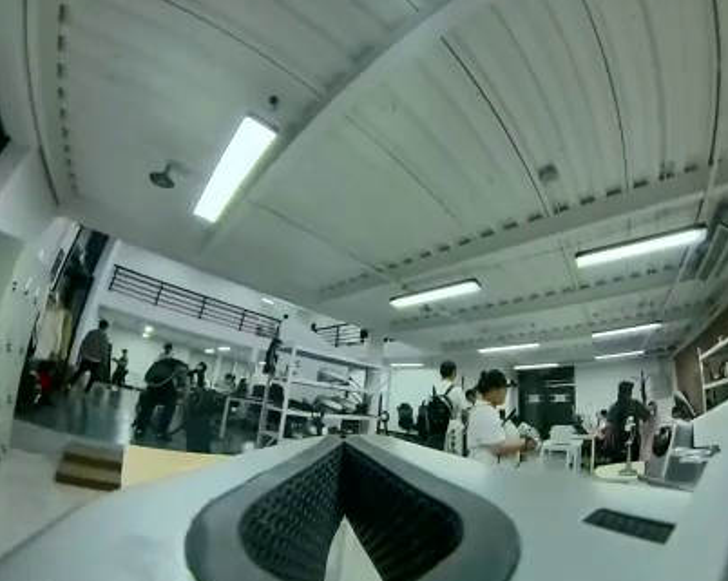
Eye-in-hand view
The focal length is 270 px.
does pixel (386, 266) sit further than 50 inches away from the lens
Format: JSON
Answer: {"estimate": true}
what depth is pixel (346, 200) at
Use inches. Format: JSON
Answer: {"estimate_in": 88.9}
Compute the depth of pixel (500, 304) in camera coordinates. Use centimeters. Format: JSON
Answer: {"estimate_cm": 401.4}
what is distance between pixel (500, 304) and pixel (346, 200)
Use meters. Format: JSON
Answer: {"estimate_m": 3.003}
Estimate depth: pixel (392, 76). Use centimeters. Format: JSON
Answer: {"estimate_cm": 128.0}
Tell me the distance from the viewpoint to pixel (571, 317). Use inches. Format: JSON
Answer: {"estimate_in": 166.6}
